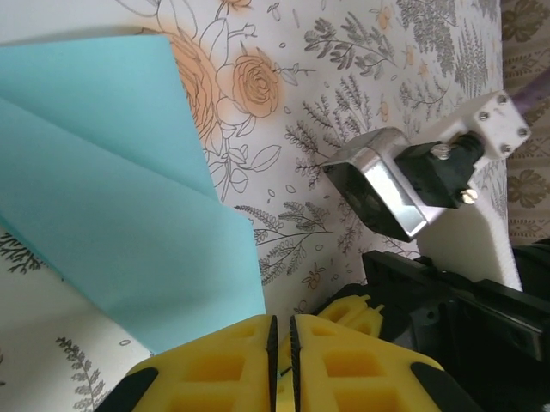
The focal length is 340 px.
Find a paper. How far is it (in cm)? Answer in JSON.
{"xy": [112, 197], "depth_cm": 9.5}
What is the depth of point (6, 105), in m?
0.079
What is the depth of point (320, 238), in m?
0.175
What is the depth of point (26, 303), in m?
0.085
